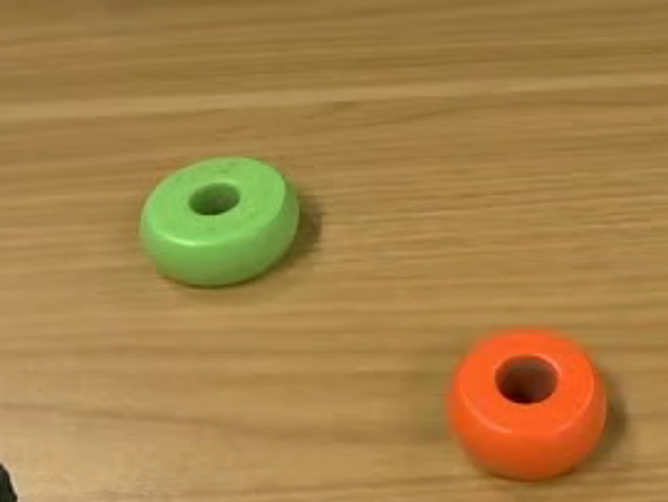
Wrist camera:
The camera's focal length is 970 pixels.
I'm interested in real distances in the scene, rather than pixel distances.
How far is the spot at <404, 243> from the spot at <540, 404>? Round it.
10 cm

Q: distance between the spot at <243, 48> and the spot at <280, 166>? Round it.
10 cm

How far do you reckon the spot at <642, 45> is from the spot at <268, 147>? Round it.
18 cm

